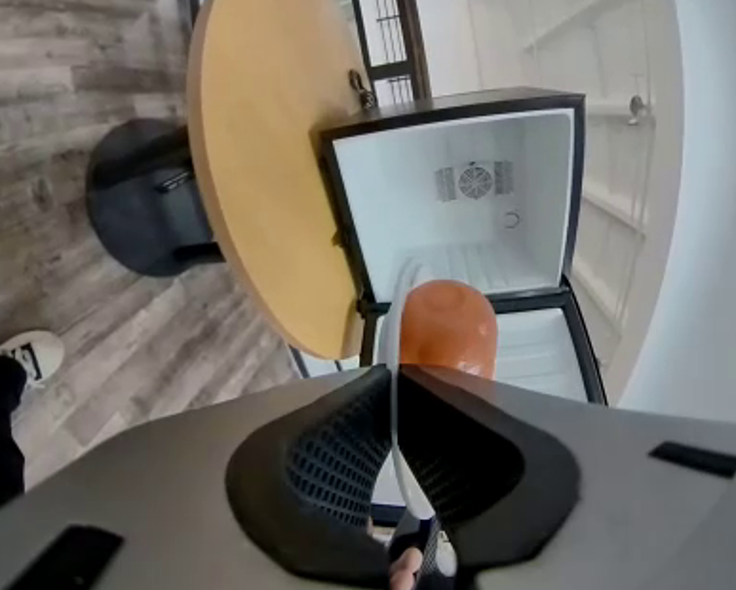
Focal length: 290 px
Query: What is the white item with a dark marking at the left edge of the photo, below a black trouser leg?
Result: A shoe
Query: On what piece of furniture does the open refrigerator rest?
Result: A wooden table
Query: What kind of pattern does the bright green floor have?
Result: The floor is grey, with wood-look planks
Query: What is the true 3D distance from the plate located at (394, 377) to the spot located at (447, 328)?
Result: ~1.2 inches
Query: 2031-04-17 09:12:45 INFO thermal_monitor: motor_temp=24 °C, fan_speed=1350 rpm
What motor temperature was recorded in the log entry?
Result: The recorded motor temperature was 24 °C.
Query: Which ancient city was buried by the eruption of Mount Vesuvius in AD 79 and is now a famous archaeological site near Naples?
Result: Pompeii
